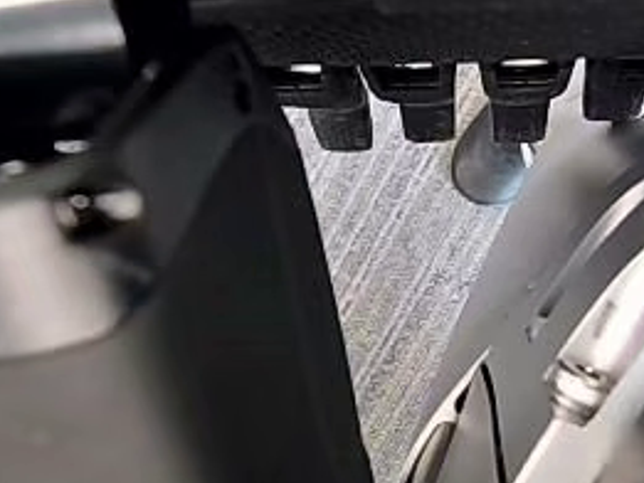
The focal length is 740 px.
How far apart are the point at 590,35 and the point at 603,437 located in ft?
0.192

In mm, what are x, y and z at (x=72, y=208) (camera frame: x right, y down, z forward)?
(-14, -2, 47)

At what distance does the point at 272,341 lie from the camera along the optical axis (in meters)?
0.063

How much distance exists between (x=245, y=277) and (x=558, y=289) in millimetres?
95

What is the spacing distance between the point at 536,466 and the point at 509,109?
2.43 inches

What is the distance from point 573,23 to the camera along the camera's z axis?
3.18 inches

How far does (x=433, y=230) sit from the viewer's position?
0.590m

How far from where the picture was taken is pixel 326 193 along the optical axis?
1.994 feet

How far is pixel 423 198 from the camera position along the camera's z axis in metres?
0.589

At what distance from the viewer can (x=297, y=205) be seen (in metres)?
0.074

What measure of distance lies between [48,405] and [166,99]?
0.070 ft

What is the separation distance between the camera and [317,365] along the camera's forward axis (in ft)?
0.235

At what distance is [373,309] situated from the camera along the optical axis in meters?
0.610

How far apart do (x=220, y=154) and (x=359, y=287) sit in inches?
21.80

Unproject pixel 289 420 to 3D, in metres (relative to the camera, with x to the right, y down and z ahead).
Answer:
(-0.003, 0.015, 0.065)

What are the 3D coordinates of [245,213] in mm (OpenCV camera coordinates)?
(-6, -2, 62)

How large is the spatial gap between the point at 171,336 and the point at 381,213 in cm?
55.2

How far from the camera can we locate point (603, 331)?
0.112 m
